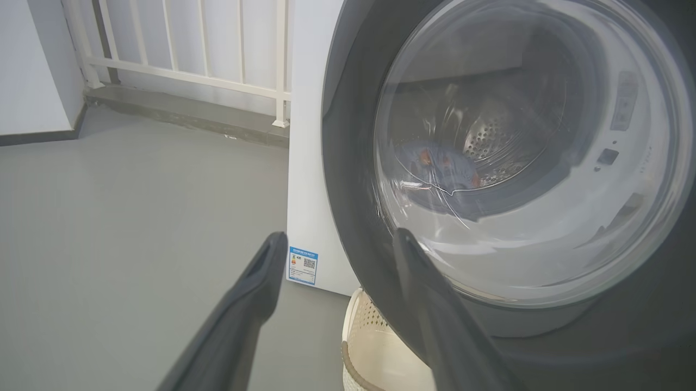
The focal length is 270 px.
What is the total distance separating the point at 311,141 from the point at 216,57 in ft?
3.129

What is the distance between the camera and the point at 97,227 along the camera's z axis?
699mm

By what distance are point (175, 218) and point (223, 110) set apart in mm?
656

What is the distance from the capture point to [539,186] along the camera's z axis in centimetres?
42.1

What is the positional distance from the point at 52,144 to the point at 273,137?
0.879 meters

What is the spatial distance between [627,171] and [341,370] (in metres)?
0.573

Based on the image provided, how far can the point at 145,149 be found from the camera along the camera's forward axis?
3.559 feet

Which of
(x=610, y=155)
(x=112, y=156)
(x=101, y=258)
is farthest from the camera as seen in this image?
(x=112, y=156)

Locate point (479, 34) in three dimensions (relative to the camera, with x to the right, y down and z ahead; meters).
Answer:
(0.166, -0.194, 0.325)

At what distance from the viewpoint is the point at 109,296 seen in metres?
0.544

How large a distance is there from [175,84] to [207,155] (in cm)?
47.2

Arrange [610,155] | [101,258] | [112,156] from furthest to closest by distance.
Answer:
[112,156] → [101,258] → [610,155]

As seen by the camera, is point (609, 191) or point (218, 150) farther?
point (218, 150)

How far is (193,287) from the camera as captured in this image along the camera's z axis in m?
0.597

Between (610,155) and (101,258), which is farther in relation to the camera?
(101,258)

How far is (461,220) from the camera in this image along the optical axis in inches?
18.90

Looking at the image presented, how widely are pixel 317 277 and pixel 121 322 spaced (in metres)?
0.398

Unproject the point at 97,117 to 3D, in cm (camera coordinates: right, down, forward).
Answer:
(-118.9, -34.3, 121.4)

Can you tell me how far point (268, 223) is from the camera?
80.8 cm

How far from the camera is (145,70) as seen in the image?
117.2cm

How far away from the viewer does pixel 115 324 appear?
1.638 ft

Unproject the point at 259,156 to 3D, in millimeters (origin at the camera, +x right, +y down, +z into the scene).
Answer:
(-374, -141, 1134)

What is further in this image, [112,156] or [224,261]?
[112,156]
